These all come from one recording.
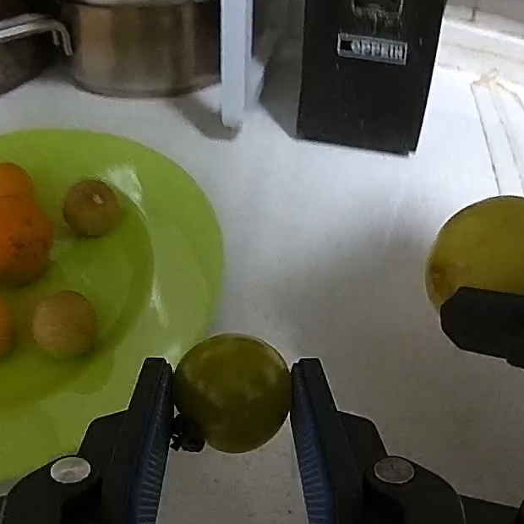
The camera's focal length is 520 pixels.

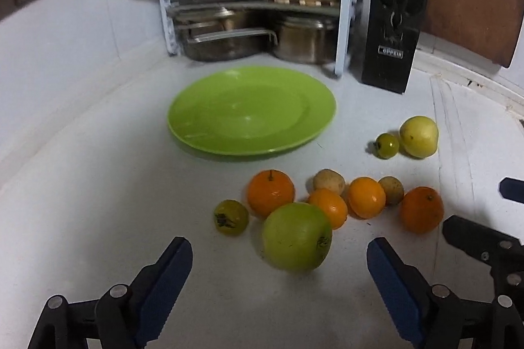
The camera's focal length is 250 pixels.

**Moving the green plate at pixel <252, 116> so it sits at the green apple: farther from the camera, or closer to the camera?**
closer

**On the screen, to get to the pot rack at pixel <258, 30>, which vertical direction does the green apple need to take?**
up

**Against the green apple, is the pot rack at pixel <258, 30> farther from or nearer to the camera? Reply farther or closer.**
farther

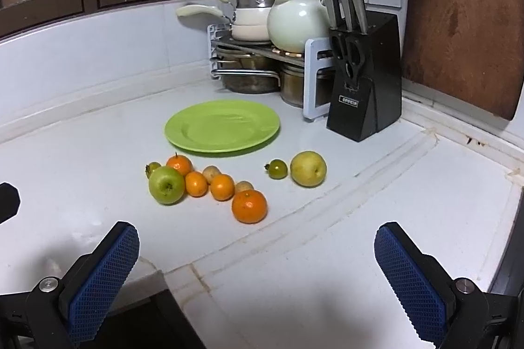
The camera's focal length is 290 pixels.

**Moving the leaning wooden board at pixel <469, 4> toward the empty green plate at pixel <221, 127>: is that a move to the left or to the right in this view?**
left

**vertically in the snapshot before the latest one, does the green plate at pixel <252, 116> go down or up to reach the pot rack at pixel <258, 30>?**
up

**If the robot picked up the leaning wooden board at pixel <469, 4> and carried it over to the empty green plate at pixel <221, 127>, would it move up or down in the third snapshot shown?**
down

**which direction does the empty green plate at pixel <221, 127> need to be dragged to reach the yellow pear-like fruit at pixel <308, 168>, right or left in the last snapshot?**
right

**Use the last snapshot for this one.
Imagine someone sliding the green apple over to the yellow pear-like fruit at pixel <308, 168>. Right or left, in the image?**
right

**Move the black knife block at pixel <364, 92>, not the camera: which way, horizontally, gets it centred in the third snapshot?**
left

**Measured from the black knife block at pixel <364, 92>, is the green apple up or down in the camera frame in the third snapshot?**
down

